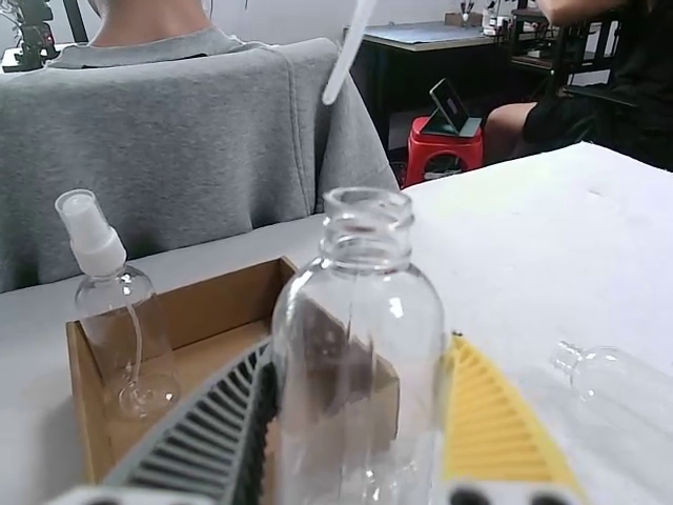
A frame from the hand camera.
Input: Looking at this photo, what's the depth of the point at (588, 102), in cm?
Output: 141.1
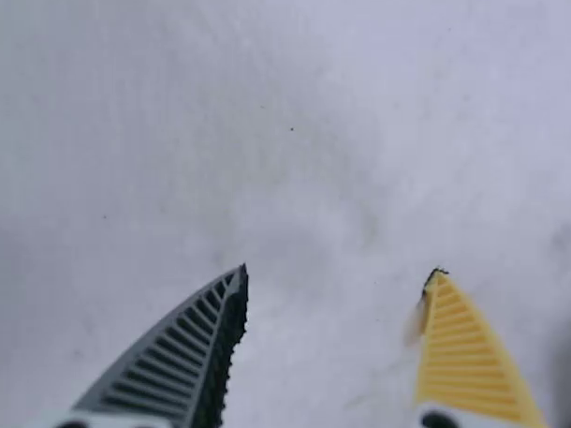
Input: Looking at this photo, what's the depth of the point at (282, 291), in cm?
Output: 14.0
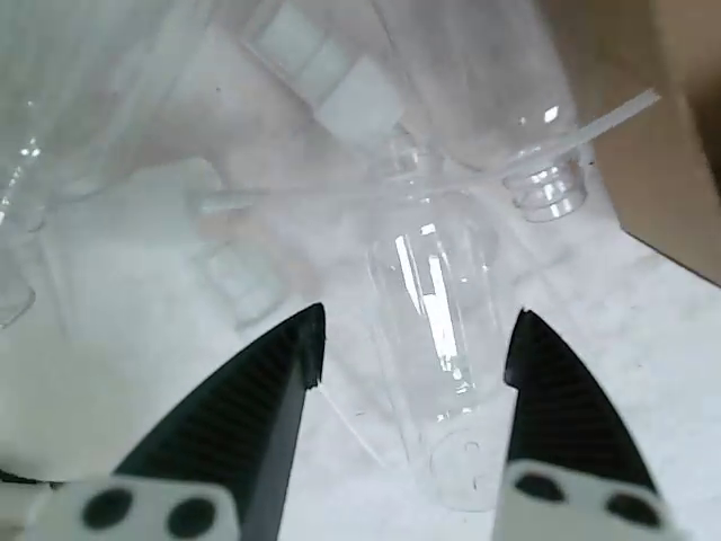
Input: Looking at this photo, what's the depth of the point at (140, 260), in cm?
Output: 15.7
